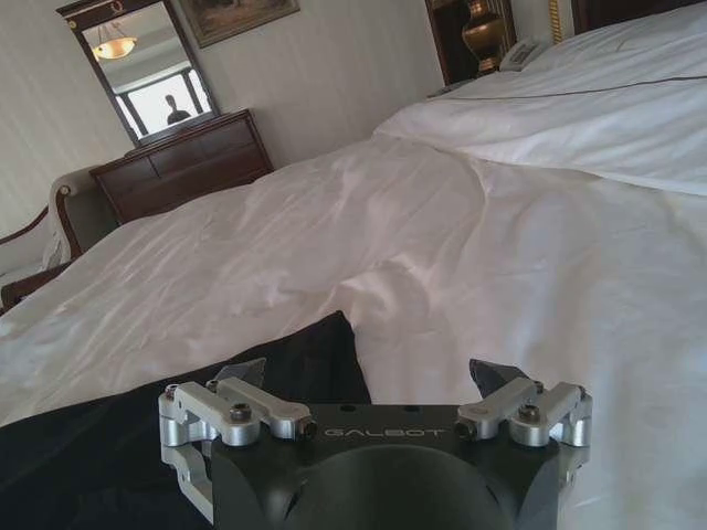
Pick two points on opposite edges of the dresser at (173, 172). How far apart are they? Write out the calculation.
Real size ~ 112.5 cm
Opposite edges: (107, 198), (260, 140)
Size in pixels = sqrt((260 - 107)**2 + (198 - 140)**2) = 164 px
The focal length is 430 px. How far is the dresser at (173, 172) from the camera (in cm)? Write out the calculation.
Depth = focal length * real size / size in pixels = 430 * 112.5 / 164 = 295.0 cm
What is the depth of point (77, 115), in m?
3.166
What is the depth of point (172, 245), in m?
1.052
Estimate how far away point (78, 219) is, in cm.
284.0
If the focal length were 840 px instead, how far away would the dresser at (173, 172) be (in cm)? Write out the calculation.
Depth = focal length * real size / size in pixels = 840 * 112.5 / 164 = 576.2 cm
